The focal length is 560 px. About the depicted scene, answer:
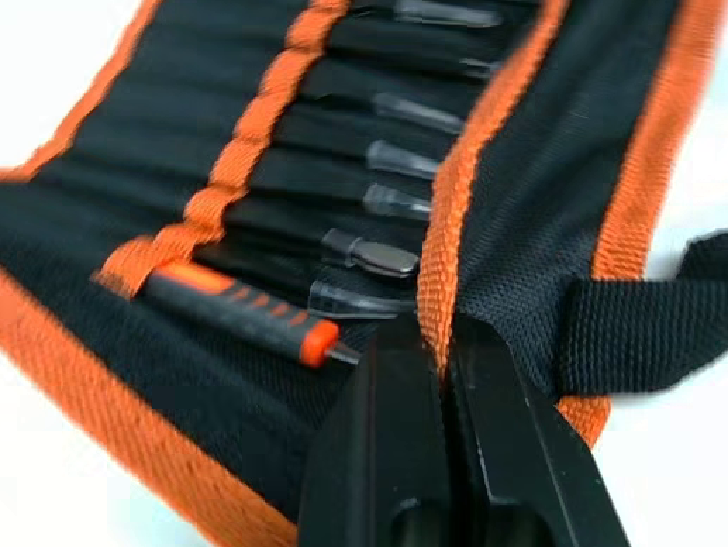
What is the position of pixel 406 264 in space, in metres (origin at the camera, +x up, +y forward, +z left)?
(0.002, 0.112, -0.009)

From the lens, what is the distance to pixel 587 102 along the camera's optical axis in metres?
0.123

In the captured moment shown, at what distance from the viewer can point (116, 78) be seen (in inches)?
6.60

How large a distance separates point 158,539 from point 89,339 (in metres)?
0.041

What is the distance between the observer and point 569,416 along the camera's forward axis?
0.312 feet

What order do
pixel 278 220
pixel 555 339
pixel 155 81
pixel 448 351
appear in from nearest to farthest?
pixel 448 351
pixel 555 339
pixel 278 220
pixel 155 81

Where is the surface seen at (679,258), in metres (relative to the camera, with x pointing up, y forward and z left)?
(0.003, 0.108, -0.063)

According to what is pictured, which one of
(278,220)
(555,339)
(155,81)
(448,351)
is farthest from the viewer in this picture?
(155,81)

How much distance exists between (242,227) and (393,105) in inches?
1.90

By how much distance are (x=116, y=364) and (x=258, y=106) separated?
0.076 metres

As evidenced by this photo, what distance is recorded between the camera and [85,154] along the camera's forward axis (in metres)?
0.153

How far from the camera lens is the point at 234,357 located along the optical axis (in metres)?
0.109

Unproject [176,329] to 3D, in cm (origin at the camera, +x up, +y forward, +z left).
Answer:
(-1.1, 11.3, 3.8)

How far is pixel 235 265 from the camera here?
12.2cm

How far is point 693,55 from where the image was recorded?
0.126 meters

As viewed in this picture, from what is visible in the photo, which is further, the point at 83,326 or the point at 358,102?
the point at 358,102

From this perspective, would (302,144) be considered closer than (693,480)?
No

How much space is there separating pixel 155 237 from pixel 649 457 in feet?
0.365

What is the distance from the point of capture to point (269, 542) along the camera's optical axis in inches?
3.38

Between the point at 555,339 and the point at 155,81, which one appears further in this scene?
the point at 155,81

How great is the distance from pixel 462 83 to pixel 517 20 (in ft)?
0.074

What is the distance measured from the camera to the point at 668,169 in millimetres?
116

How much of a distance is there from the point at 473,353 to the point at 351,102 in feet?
0.288
